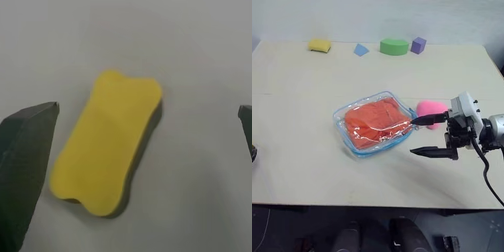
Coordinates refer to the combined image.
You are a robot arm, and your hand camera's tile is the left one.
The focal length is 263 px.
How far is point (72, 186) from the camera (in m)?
0.111
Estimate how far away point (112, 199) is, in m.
0.105
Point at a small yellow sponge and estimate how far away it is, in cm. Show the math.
Position in the image: (106, 156)
Endpoints: (82, 204), (132, 77)
Span in the image = sqrt((132 - 82)^2 + (204 - 77)^2) = 136 px
True span: about 6.3 cm
Distance = focal length * true span / span in the image = 263 * 6.3 / 136 = 12.2 cm
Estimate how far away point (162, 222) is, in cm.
10.3
